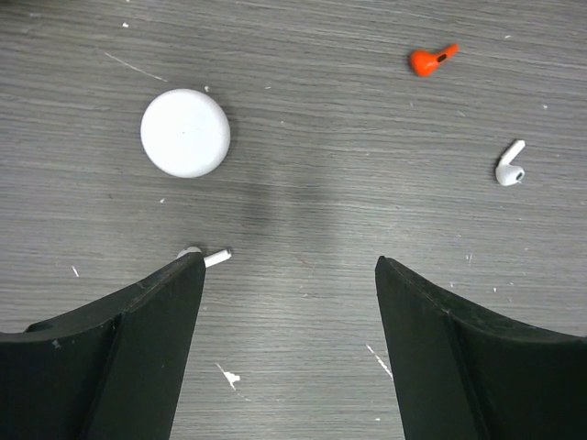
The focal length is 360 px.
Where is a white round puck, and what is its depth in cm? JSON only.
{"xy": [184, 133], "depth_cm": 19.8}
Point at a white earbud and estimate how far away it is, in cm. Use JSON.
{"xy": [506, 165], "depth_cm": 23.7}
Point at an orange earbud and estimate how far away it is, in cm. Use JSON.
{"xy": [431, 61], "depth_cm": 21.5}
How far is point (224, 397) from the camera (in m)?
0.245
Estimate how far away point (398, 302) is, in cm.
11.8
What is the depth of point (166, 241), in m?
0.224
